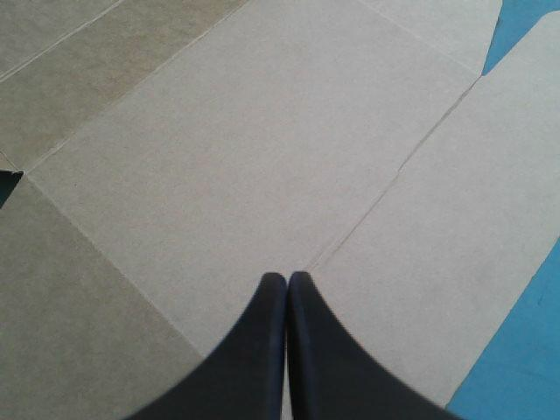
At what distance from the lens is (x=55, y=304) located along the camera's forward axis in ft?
0.833

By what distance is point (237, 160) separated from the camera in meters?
0.296

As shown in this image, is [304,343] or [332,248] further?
[332,248]

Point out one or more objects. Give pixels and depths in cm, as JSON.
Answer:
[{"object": "lid panel", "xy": [289, 149], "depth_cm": 30.0}]

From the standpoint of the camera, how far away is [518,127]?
0.999 ft

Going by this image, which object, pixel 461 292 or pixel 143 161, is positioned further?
pixel 143 161

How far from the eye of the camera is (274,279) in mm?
113

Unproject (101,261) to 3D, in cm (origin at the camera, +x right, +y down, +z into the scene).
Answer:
(-10.9, 4.4, 26.6)

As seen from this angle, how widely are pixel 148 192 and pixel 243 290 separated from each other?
0.093 metres

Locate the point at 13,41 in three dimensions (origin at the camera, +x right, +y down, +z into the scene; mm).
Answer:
(-213, -119, 349)

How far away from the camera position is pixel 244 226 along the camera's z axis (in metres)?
0.274

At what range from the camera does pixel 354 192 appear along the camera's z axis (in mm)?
284

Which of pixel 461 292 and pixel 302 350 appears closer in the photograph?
pixel 302 350

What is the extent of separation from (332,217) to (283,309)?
0.598 feet

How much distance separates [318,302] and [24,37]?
0.362m

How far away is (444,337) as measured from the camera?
243mm

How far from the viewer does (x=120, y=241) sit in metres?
0.271

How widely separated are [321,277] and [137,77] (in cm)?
20.5
